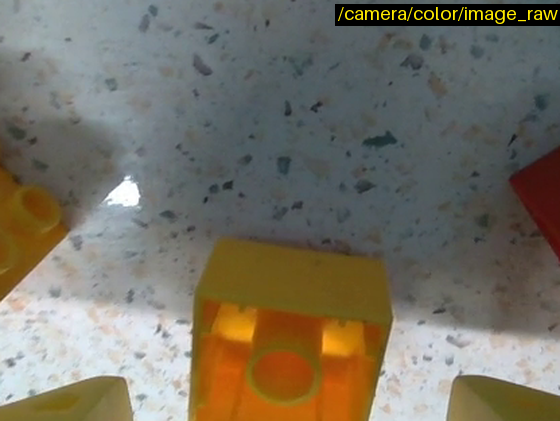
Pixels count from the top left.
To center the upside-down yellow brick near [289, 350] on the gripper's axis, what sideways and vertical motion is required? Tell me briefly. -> Approximately 0 millimeters to the right and 9 millimeters up.
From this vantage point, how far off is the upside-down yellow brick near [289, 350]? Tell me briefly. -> Approximately 92 millimeters.
